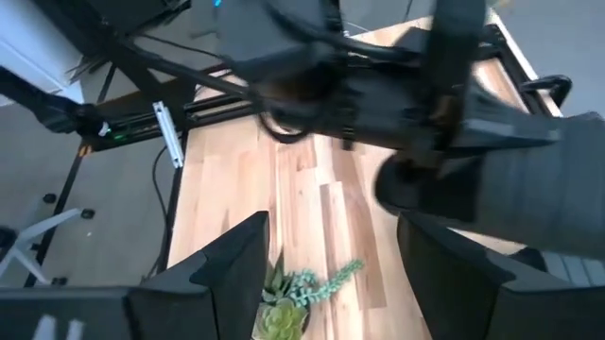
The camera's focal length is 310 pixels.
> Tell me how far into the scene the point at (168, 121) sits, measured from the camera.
70.7 centimetres
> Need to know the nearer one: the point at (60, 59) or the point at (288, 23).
the point at (288, 23)
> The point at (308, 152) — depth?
64.8 centimetres
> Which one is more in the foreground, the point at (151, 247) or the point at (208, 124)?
the point at (208, 124)
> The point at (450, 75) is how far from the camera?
16.7 centimetres
